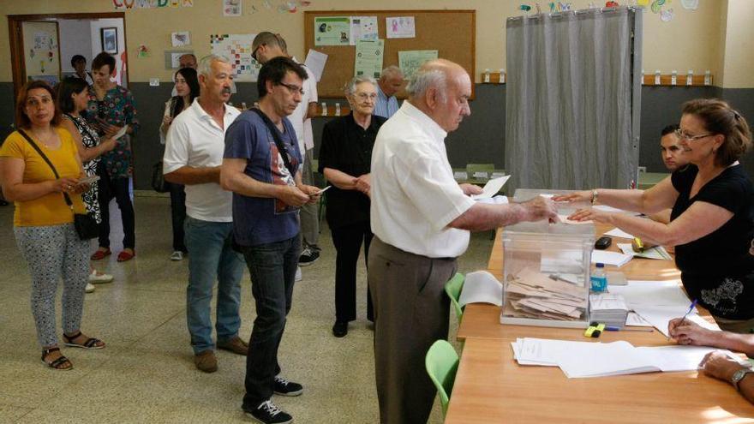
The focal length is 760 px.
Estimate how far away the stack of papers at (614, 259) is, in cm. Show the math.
Edge pixels: (591, 253), (631, 259)
Real size ~ 18.4 cm
Size in the image = sqrt((631 - 591)**2 + (259 - 253)**2) = 40 px
Distance = focal length * real size / size in the image = 760 * 18.4 / 40 = 349.6 cm
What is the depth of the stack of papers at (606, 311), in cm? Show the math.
Edge pixels: (589, 311), (628, 311)
Real size ~ 13.4 cm
Size in the image = 628 - 589 = 39 px
Distance = focal length * real size / size in the image = 760 * 13.4 / 39 = 261.1 cm
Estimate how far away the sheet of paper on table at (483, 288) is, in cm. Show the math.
Edge pixels: (461, 290), (502, 290)
Real size ~ 16.0 cm
Size in the image = 502 - 461 = 41 px
Distance = focal length * real size / size in the image = 760 * 16.0 / 41 = 296.6 cm
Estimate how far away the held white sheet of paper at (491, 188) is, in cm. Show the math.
Edge pixels: (472, 197), (510, 175)
Real size ~ 18.7 cm
Size in the image = sqrt((510 - 472)**2 + (197 - 175)**2) = 44 px
Distance = focal length * real size / size in the image = 760 * 18.7 / 44 = 323.0 cm
